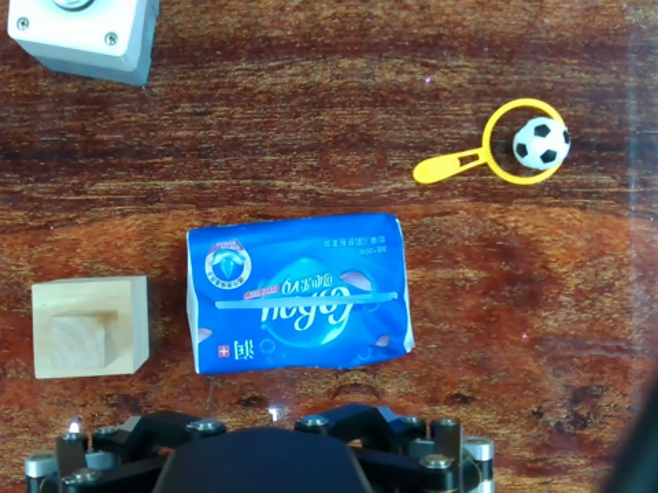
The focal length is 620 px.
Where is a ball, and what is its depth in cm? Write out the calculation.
Position in the image: (540, 144)
Endpoints: (518, 132), (565, 155)
Size in pixels = √((565 - 518)² + (155 - 132)²) = 52 px
Real size ≈ 3.4 cm
Depth = focal length · real size / size in pixels = 620 · 3.4 / 52 = 40.5 cm
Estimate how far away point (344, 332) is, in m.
0.398
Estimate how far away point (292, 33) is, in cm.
44.4
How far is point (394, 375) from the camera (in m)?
0.449
